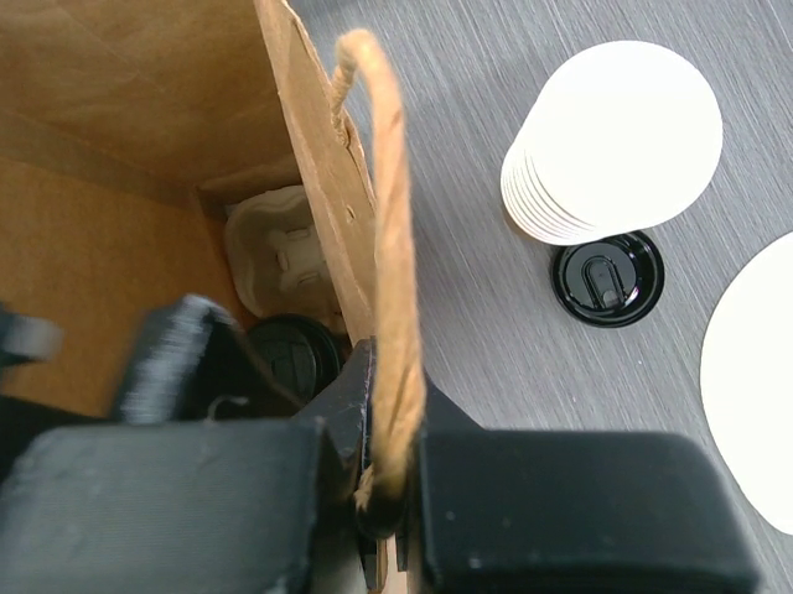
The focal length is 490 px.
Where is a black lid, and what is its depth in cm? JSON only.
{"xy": [607, 279], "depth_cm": 41.3}
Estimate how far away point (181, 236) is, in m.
0.324
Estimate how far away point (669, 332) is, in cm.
41.3
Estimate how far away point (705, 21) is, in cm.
41.5
